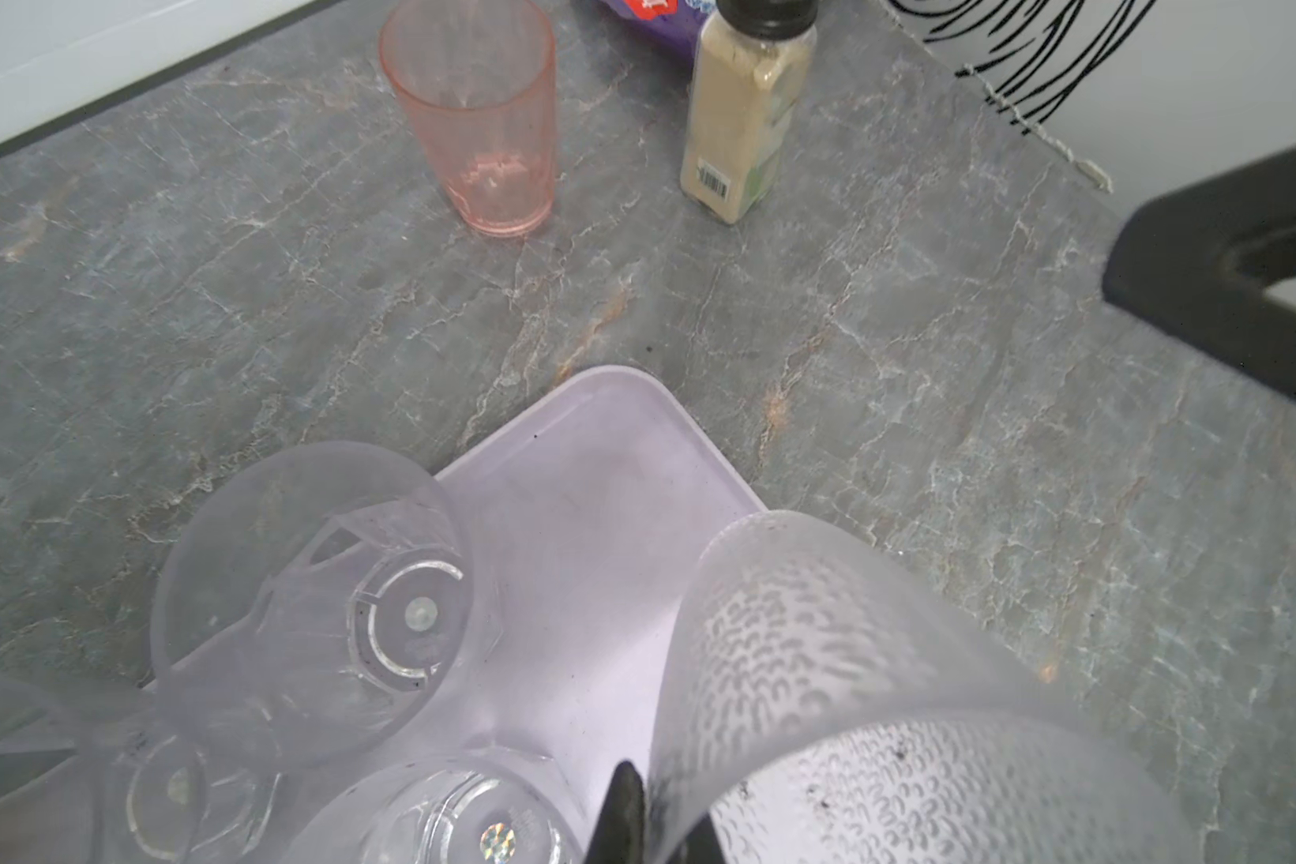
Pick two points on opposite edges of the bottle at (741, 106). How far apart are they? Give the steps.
Actual size ≈ 4.9 cm
Edge pixels: (690, 99), (791, 114)
Size in pixels = √((791 - 690)² + (114 - 99)²) = 102 px
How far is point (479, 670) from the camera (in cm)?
22.7
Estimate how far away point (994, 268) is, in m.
0.308
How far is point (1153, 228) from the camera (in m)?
0.090
